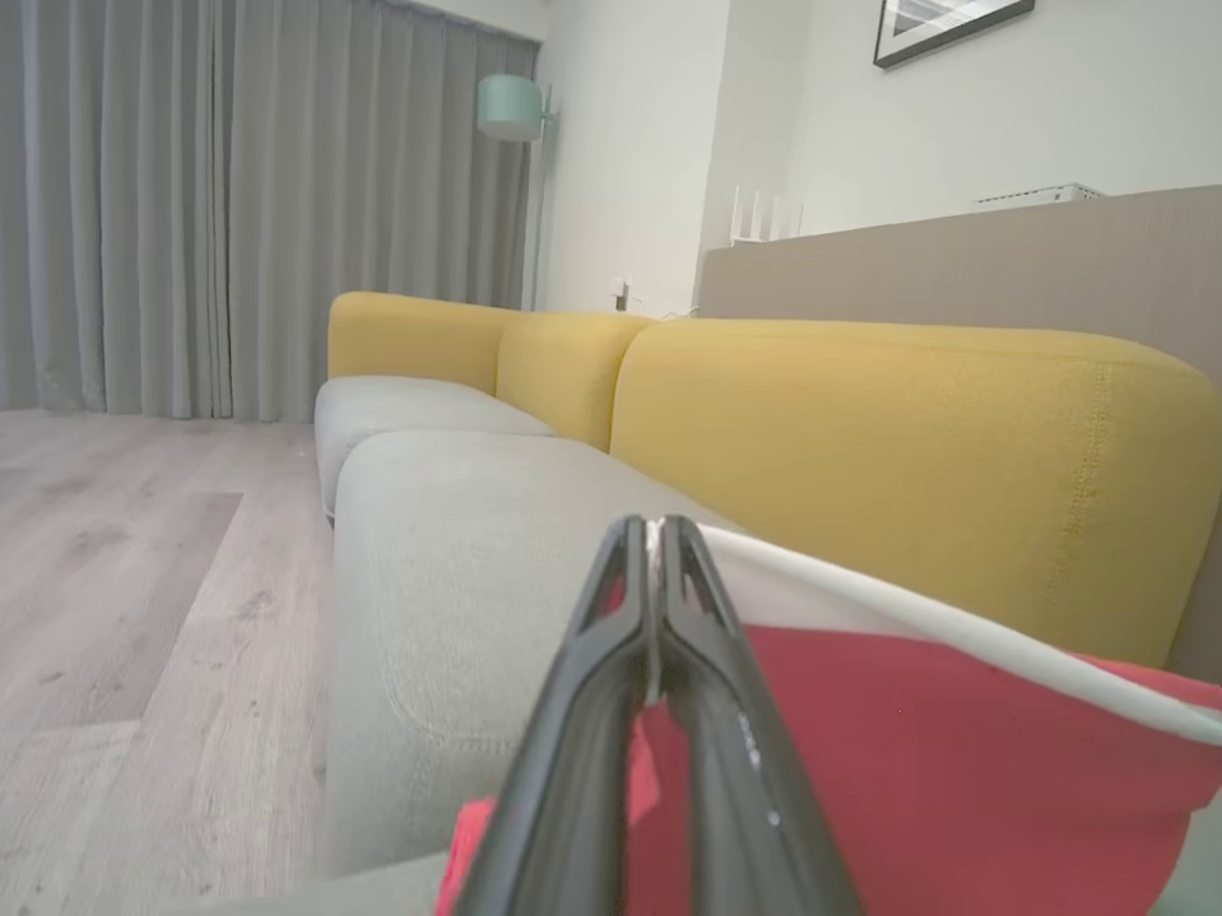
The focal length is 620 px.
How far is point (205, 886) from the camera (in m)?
0.638
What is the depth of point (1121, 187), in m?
1.083
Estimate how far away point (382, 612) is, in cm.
57.3
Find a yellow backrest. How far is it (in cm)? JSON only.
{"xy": [985, 463], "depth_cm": 67.2}
